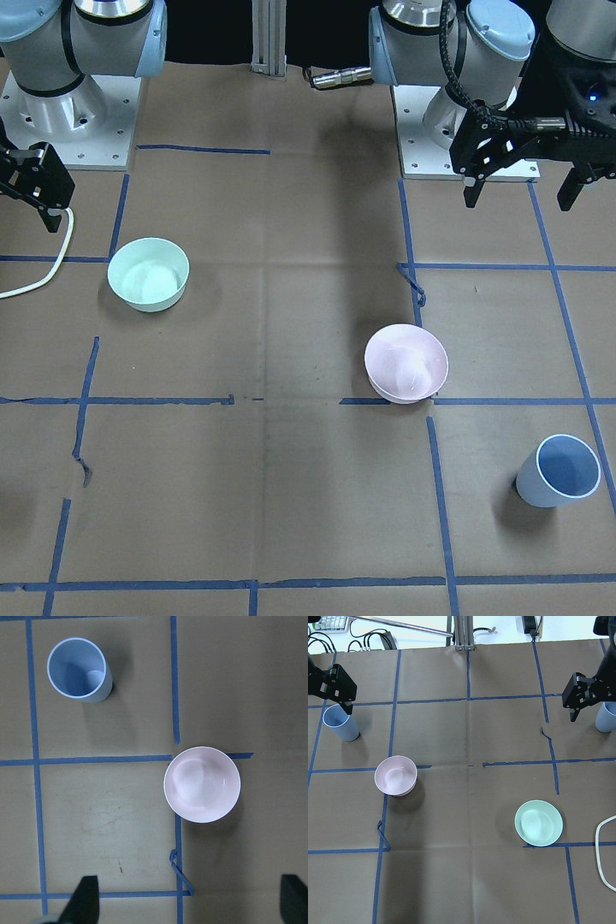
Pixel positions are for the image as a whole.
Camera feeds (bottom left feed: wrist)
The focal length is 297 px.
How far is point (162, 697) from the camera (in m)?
0.500
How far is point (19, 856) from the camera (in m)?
0.522
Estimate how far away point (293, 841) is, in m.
0.517
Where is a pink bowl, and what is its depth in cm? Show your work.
Pixel: (202, 783)
Endpoints: (164, 784), (240, 784)
Span in pixels = 240 - 164 = 76 px
Actual span ≈ 12.1 cm
Distance = focal length * actual span / span in pixels = 297 * 12.1 / 76 = 47.3 cm
